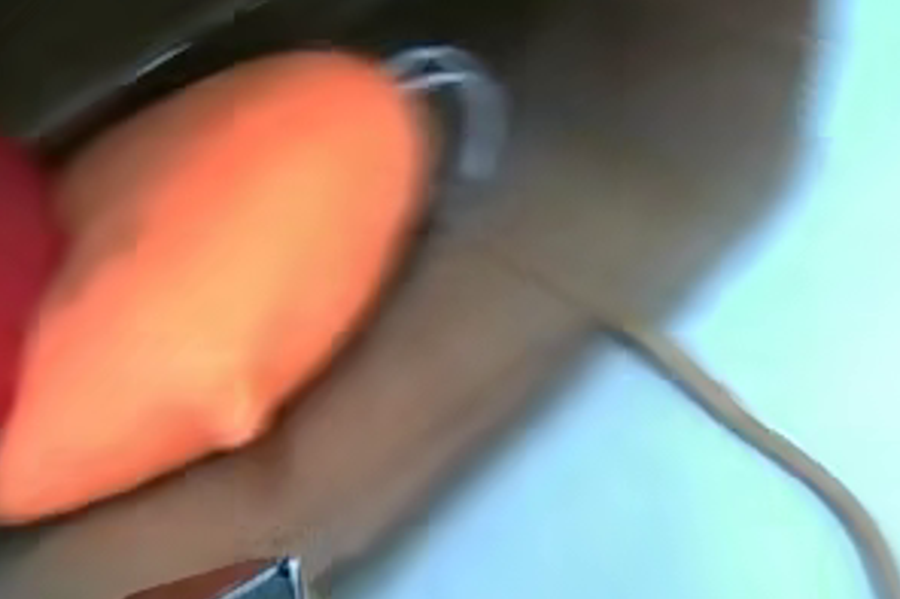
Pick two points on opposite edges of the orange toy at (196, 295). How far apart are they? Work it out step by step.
Actual size ~ 4.6 cm
Edge pixels: (69, 260), (345, 336)
Size in pixels = sqrt((345 - 69)**2 + (336 - 260)**2) = 286 px
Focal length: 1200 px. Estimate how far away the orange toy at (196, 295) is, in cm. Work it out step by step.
Depth = focal length * actual size / size in pixels = 1200 * 4.6 / 286 = 19.3 cm
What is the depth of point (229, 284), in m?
0.187
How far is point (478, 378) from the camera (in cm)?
19.5
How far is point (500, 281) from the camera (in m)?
0.204
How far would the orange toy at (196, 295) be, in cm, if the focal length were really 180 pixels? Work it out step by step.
Depth = focal length * actual size / size in pixels = 180 * 4.6 / 286 = 2.9 cm
